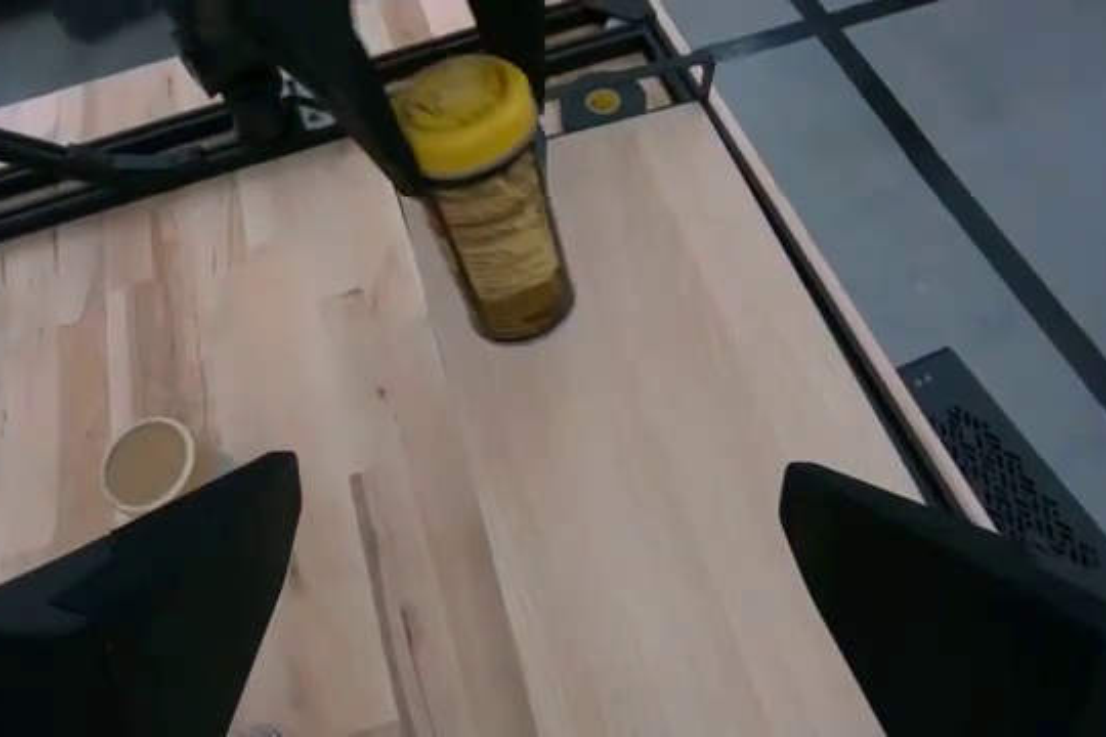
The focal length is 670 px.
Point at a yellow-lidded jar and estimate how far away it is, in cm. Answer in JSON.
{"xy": [468, 111], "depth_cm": 20.9}
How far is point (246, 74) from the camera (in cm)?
55.2
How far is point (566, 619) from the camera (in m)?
0.293
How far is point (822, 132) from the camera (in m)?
1.649
